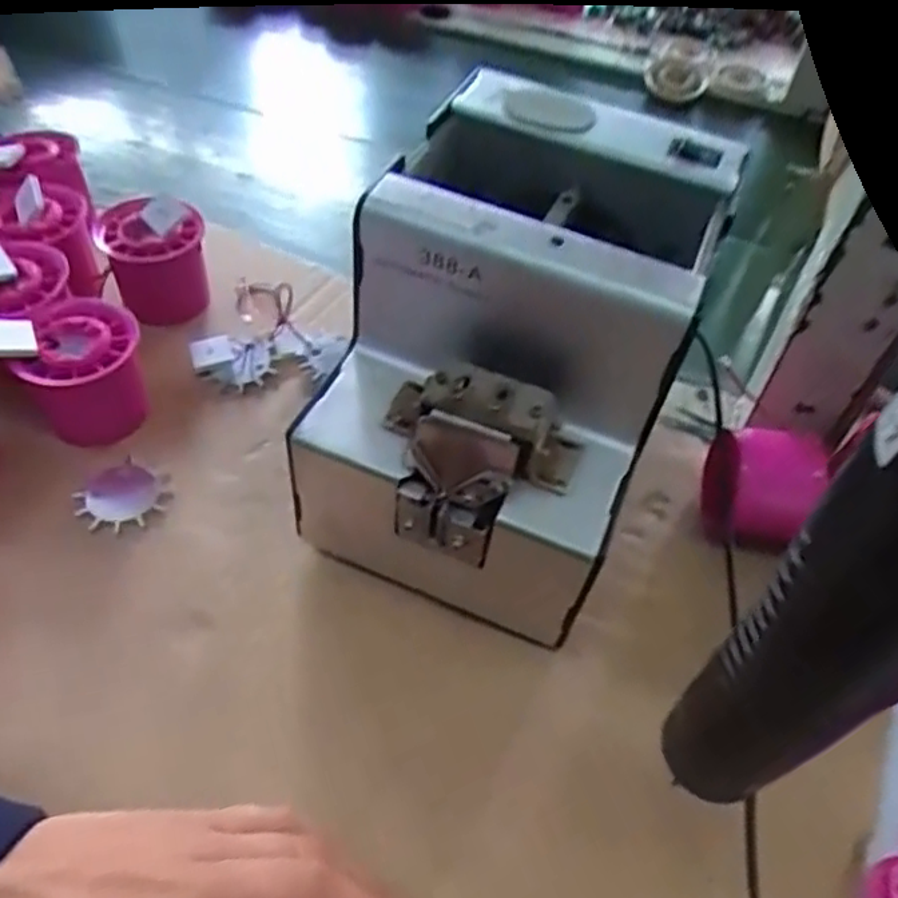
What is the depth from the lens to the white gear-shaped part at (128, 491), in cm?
35.8
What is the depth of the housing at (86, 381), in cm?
37.6
